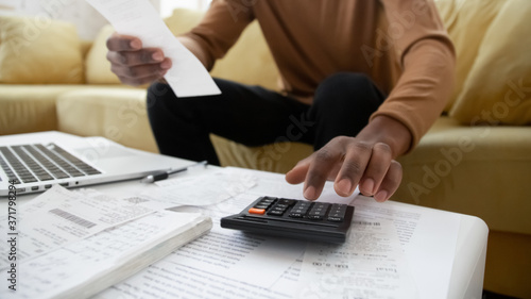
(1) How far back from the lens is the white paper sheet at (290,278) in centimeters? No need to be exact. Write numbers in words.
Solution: forty centimetres
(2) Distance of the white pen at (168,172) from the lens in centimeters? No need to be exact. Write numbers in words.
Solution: sixty-nine centimetres
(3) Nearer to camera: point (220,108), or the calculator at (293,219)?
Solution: the calculator at (293,219)
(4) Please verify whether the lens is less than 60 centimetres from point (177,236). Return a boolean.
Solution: true
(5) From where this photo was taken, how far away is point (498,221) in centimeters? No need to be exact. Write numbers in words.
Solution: seventy-nine centimetres
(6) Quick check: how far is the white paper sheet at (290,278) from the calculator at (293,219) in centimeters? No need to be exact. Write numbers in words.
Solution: eight centimetres
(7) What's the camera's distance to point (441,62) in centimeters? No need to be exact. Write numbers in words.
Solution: seventy-five centimetres
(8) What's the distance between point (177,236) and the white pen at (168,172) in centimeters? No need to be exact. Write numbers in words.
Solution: twenty-five centimetres
